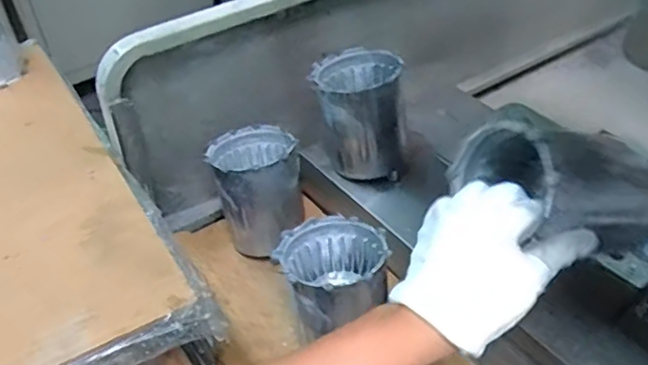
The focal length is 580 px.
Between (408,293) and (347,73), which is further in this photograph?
(347,73)

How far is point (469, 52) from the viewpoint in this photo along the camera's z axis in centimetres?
89.7

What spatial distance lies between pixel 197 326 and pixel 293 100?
38.5 cm

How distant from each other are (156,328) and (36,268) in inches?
5.34

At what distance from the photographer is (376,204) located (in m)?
0.650

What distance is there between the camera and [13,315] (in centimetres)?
44.1

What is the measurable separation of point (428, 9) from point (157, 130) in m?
0.406

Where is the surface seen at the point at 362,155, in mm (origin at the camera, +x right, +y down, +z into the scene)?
(40, -27, 624)

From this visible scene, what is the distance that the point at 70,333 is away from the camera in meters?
0.420

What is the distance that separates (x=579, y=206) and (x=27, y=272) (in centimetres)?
43.3

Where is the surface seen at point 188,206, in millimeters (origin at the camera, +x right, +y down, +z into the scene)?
(-172, 31, 721)

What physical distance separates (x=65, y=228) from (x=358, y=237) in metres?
0.273

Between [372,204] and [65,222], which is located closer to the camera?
[65,222]

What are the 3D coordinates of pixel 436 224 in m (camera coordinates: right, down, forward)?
(0.074, 0.028, 0.388)

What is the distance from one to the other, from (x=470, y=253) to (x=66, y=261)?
0.336 meters

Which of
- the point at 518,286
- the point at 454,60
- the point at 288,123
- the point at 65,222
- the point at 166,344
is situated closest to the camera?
the point at 518,286

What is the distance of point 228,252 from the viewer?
25.58 inches

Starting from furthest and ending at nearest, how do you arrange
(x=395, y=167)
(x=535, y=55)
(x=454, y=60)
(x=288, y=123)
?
1. (x=535, y=55)
2. (x=454, y=60)
3. (x=288, y=123)
4. (x=395, y=167)

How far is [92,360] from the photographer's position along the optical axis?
1.330 feet

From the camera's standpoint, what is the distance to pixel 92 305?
441 millimetres

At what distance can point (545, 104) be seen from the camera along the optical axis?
984 millimetres

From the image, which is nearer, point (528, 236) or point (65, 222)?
point (528, 236)

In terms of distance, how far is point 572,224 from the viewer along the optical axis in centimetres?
37.2
